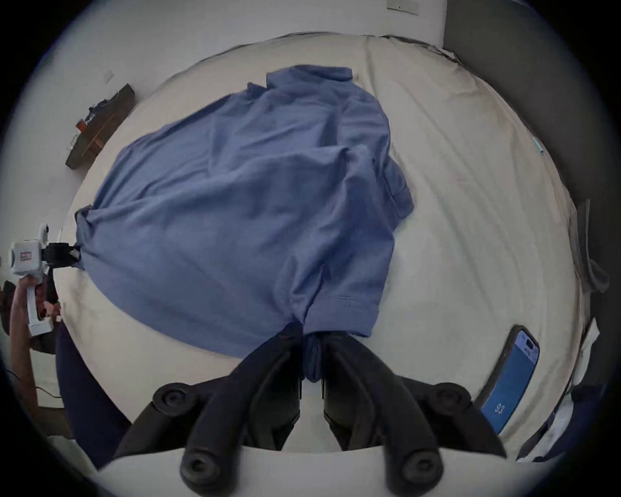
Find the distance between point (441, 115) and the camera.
Roughly 17.7 cm.
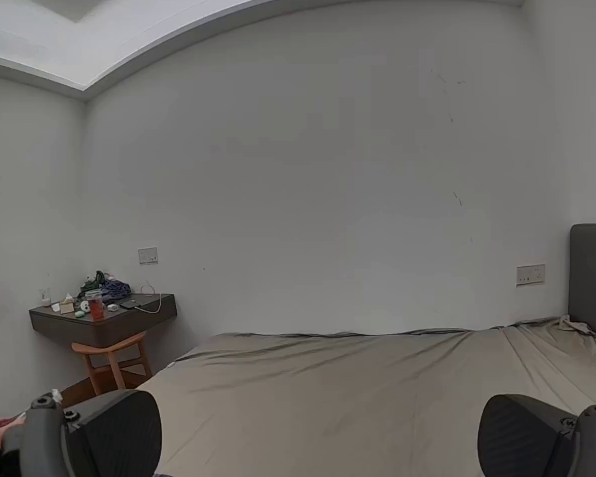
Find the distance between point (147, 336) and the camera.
Roughly 173.6 cm.
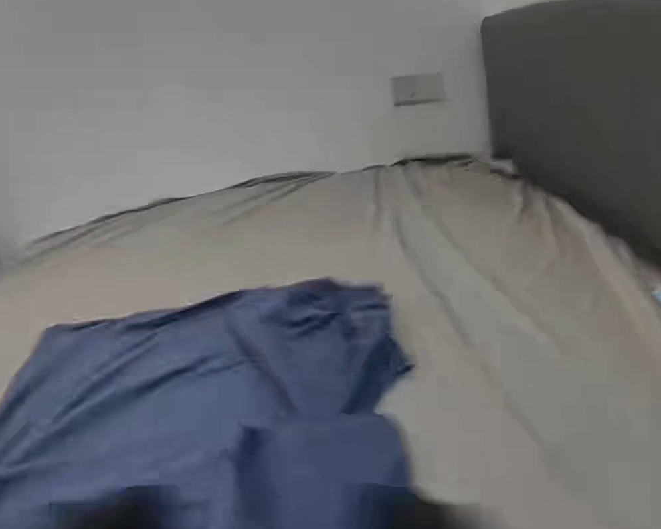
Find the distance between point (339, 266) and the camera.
Roughly 70.8 cm.
